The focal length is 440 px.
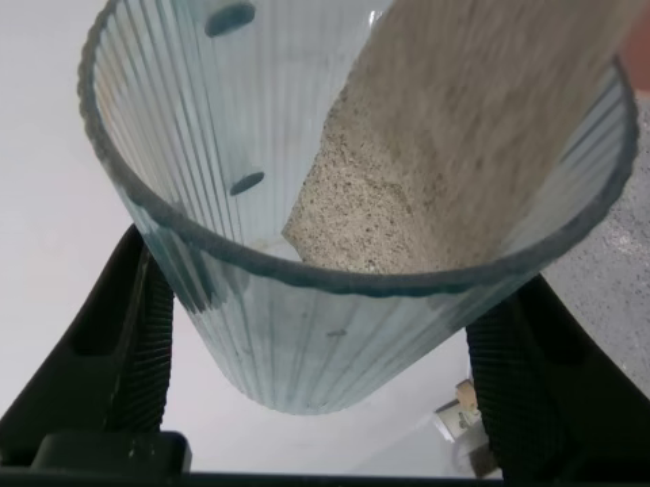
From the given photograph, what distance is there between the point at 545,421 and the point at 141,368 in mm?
73

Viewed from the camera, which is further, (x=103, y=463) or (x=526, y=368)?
(x=526, y=368)

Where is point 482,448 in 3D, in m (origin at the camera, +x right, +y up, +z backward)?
(0.435, -0.572, -1.269)

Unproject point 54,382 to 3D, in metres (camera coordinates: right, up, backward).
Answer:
(-0.045, -0.023, -0.068)

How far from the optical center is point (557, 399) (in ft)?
0.250

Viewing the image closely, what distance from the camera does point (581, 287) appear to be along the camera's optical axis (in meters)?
0.395

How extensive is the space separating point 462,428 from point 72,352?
137.6 cm

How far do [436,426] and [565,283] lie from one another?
102.6 centimetres

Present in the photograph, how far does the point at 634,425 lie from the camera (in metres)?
0.073

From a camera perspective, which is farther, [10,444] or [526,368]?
[526,368]

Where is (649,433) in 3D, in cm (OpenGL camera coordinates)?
(4.9, -2.9, -7.2)

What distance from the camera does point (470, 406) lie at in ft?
4.079

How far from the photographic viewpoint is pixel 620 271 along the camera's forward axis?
333mm

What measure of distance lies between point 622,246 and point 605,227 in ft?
0.051

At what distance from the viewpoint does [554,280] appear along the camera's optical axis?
432 millimetres

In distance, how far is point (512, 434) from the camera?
9.0 cm

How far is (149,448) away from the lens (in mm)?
58

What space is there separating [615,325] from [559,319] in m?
0.352

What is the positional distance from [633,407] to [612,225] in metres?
0.276

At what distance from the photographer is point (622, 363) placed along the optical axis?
1.343 feet
